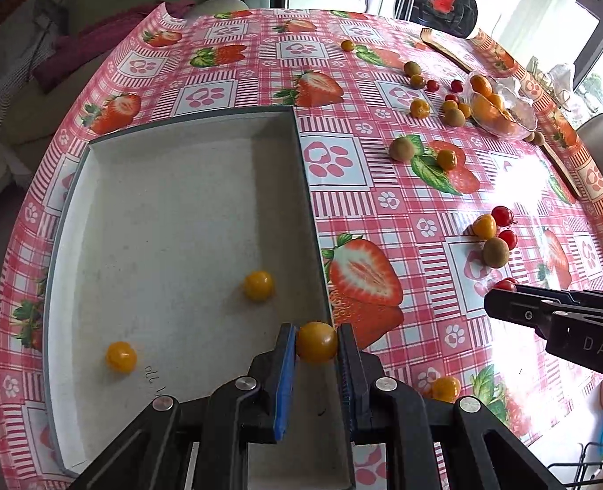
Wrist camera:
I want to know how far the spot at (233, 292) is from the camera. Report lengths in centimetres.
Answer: 18.0
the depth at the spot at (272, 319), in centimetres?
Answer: 17.4
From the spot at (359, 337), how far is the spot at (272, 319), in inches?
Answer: 2.4
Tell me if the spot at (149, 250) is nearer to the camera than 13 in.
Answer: Yes.
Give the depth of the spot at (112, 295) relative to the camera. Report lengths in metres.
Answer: 0.171
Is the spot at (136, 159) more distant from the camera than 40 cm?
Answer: No.
